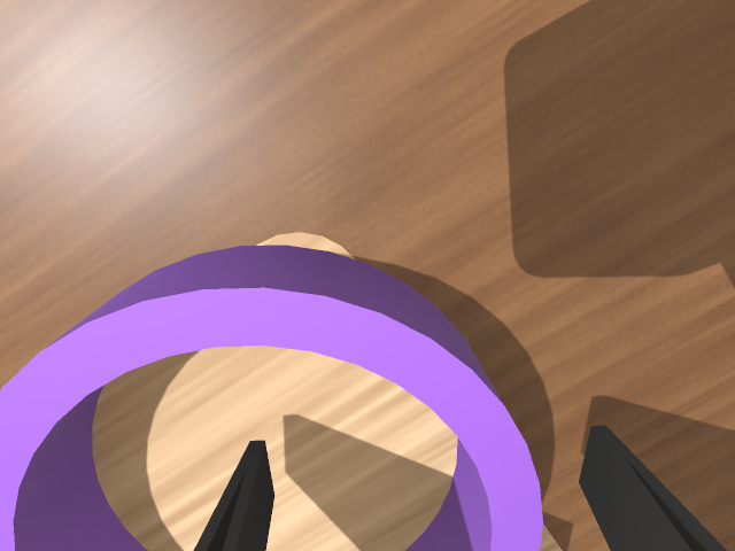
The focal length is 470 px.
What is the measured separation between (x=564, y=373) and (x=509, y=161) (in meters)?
0.045

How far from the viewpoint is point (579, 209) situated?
8.7cm

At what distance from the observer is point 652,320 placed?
0.095m

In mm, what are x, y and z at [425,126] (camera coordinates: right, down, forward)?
(10, -26, 81)

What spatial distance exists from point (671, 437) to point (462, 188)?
0.243 feet

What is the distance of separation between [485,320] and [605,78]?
0.048 m

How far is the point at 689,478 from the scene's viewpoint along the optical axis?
10.7 cm

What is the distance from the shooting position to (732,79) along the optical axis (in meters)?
0.082

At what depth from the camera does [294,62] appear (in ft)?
0.253

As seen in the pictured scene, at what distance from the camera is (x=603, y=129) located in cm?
8.3

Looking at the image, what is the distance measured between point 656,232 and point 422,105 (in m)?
0.051

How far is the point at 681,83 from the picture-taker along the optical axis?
0.267ft

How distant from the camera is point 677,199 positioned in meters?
0.088

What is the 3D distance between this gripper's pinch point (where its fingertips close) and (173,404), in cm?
5.1

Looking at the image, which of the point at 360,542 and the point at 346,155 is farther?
the point at 360,542

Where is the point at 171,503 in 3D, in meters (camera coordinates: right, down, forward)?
(-0.042, 0.049, 0.102)

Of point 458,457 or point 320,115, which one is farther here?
point 458,457

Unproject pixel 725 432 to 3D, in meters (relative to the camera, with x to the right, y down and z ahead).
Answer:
(0.079, 0.035, 0.104)

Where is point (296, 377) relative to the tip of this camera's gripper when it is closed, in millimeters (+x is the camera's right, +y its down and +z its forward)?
(-25, -15, 5)

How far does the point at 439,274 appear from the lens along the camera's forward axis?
9.0 cm

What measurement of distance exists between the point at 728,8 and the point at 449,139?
50 mm

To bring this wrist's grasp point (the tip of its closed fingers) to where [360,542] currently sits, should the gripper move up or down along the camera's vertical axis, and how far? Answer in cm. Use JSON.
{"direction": "down", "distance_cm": 2.6}

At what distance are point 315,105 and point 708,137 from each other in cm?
7.0
